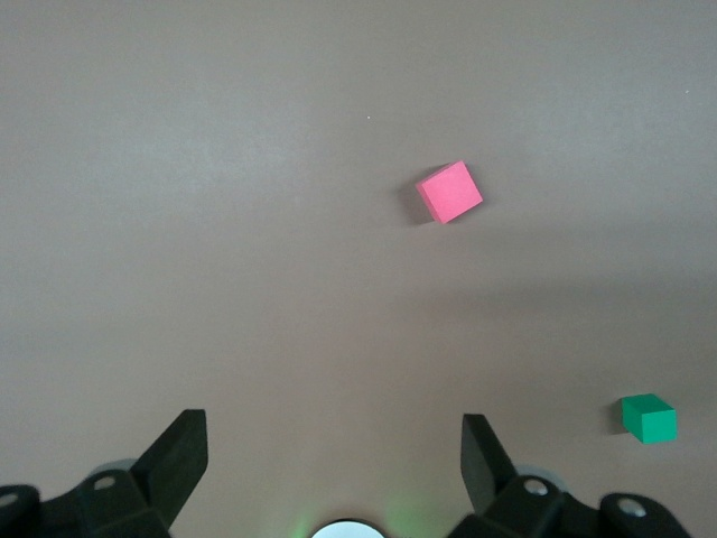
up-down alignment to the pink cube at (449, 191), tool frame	Up by 13.3 cm
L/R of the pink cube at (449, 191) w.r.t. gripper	Right
